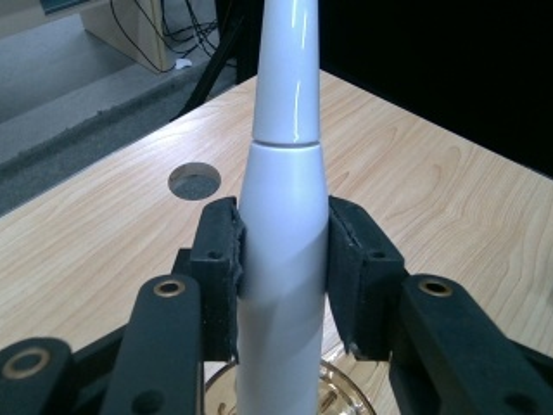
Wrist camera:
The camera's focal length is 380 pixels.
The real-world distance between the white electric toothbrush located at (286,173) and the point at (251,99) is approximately 37.5 centimeters.
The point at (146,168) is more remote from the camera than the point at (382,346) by 27.2 centimeters.
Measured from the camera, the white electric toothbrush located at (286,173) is 8.8 centimeters away.
